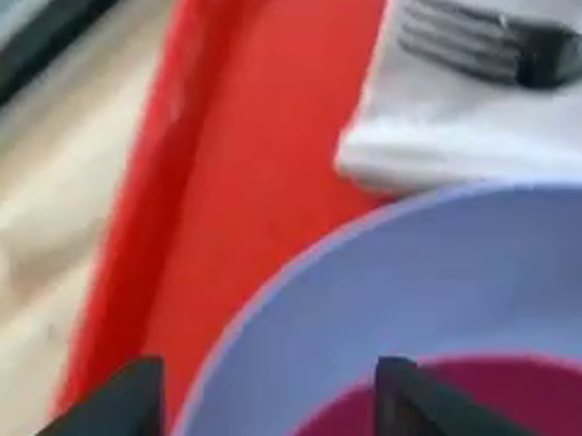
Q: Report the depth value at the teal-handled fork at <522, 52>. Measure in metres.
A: 0.291 metres
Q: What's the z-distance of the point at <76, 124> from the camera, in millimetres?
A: 367 millimetres
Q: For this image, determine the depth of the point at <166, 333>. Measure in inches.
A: 12.9 inches
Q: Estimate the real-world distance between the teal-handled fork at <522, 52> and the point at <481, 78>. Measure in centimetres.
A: 1.7 centimetres
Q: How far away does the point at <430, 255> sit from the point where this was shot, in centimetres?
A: 26.9 centimetres
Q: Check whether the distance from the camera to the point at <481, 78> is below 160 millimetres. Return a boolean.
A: false
